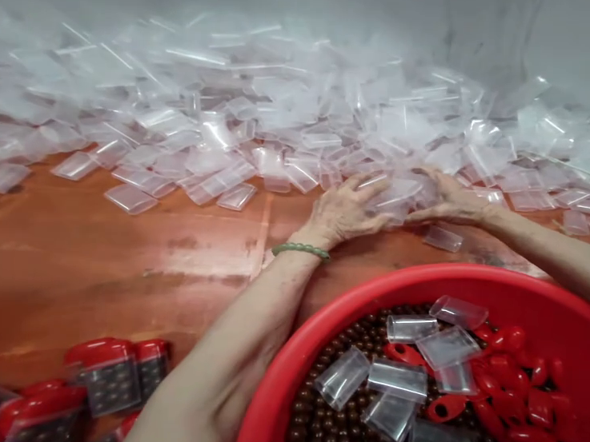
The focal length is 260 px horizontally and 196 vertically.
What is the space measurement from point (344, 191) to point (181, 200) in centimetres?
22.7

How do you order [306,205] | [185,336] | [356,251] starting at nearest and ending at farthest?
[185,336] < [356,251] < [306,205]

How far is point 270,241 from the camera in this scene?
1.156 feet

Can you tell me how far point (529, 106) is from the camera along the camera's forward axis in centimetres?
40.9

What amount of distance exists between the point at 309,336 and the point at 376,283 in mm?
69

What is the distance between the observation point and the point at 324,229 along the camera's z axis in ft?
0.95

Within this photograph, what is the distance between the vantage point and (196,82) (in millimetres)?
431

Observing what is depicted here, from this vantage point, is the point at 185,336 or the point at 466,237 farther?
the point at 466,237

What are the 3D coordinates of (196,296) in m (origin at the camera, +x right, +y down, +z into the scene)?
(-0.108, 0.115, 0.312)

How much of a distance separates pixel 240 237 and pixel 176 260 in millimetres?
81

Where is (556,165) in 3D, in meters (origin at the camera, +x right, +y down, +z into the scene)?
(0.458, -0.131, 0.385)

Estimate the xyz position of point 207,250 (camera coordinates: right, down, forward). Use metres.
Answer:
(-0.106, 0.052, 0.349)

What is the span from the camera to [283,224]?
369mm

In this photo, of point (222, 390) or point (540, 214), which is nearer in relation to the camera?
point (222, 390)

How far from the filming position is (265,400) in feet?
0.51

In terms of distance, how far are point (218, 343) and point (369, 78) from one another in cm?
50.4

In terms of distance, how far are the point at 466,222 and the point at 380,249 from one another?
0.383ft

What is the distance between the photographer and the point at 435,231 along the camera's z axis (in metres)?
0.34

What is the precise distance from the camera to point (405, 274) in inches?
7.59

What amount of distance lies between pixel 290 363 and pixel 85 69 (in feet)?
1.83

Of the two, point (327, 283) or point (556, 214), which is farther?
point (556, 214)

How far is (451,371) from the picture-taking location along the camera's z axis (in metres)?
0.22

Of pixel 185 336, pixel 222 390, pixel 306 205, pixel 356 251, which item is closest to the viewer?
pixel 222 390
